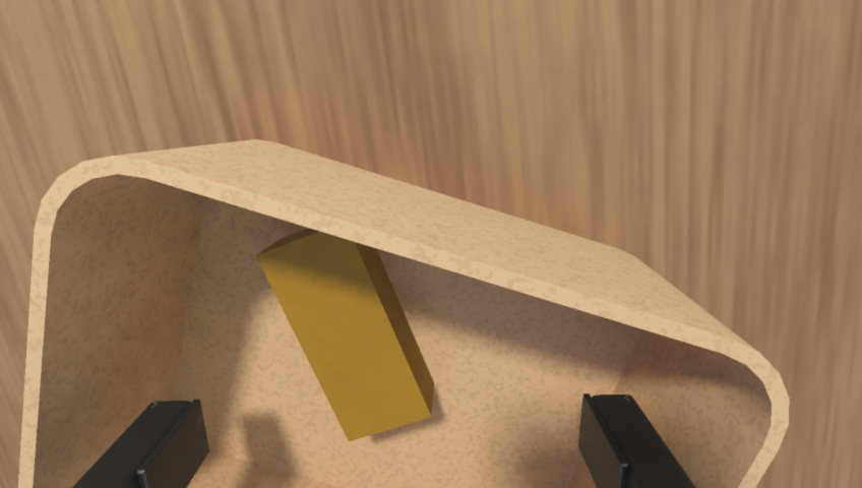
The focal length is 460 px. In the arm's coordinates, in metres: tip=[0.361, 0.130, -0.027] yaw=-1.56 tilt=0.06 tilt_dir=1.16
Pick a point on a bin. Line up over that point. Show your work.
Bin: at (488, 351)
Spot straight below the gripper: (397, 398)
Offset right in the image ≈ 0.026 m
Offset up in the image ≈ 0.006 m
Image right, in the arm's axes = (cos(yaw), sin(yaw)) = (cos(-1.56), sin(-1.56)) = (0.011, -1.000)
Image up, in the arm's axes = (-sin(yaw), cos(yaw)) = (1.000, 0.011)
Move = offset right · image right + offset up · image up = 0.026 · (0.011, -1.000) + 0.006 · (1.000, 0.011) = (0.006, -0.026) m
Goal = tip + move = (0.361, 0.130) + (0.006, -0.026) = (0.367, 0.104) m
Distance to move = √(0.006² + (-0.026)²) = 0.027 m
Lined up already (within 0.02 m)? 0.027 ≥ 0.02, so no
